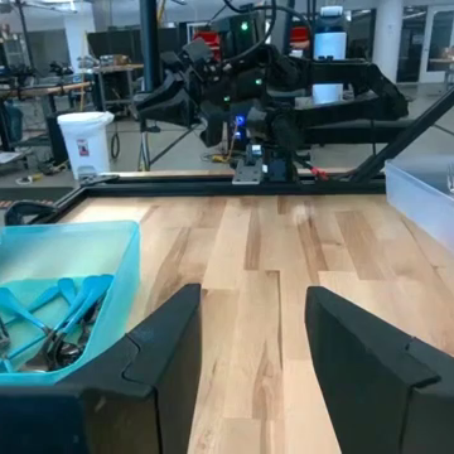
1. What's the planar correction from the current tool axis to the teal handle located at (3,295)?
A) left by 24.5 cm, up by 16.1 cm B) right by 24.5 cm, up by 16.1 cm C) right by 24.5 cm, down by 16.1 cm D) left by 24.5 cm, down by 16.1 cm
D) left by 24.5 cm, down by 16.1 cm
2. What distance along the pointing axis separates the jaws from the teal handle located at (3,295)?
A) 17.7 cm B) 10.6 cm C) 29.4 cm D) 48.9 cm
C) 29.4 cm
